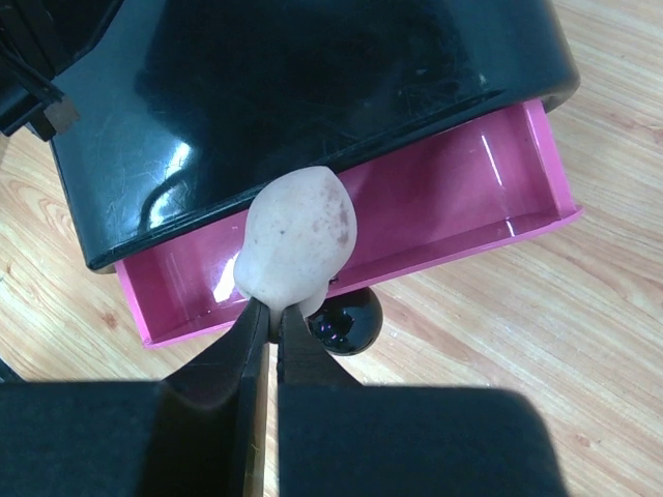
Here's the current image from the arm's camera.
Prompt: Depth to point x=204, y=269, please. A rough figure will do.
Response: 21 cm

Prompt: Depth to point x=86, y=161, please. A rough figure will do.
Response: 16 cm

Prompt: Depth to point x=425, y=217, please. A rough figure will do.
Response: 19 cm

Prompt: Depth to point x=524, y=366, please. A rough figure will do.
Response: 30 cm

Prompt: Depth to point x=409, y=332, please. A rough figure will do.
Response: 32 cm

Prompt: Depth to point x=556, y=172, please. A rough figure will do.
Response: 15 cm

